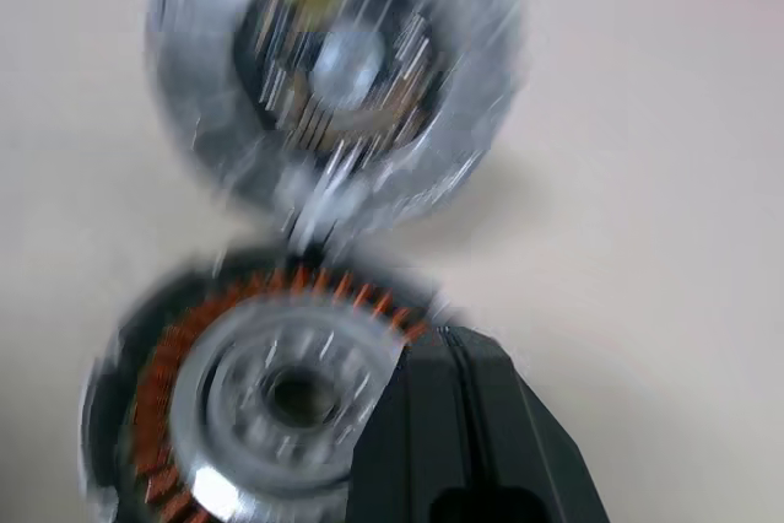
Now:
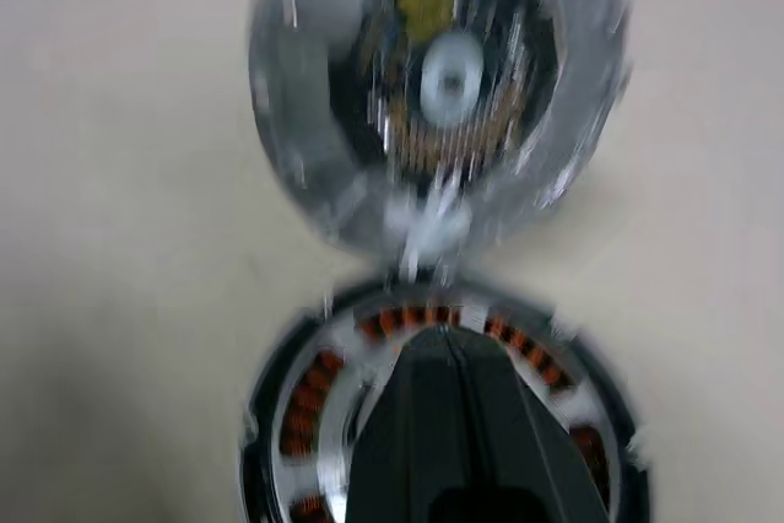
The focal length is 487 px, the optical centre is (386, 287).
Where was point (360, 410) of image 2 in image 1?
[210, 385]
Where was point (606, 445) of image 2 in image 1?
hidden
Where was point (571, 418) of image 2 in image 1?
hidden
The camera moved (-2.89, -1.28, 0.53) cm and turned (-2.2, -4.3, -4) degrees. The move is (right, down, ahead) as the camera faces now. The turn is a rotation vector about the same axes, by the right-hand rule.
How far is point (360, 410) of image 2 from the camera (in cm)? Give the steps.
In image 1: (210, 385)
Lens distortion: small
Corrected for the turn = (210, 385) rotated by (2.2, 4.3, 4) degrees = (246, 353)
Disparity in x = 246 - 360 = -114 px
Pixels from centre = 246 - 386 = -140 px
Depth = (focal length * move right - pixels from centre * move ahead) / disparity = (487 * (-2.89) - (-140) * 0.53) / (-114) = (-1407.43 - (-74.2)) / (-114) = -1333.23 / (-114) = 11.7 cm
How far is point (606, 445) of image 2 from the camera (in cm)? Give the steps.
In image 1: hidden, so can't triangulate
Depth: about 10.2 cm
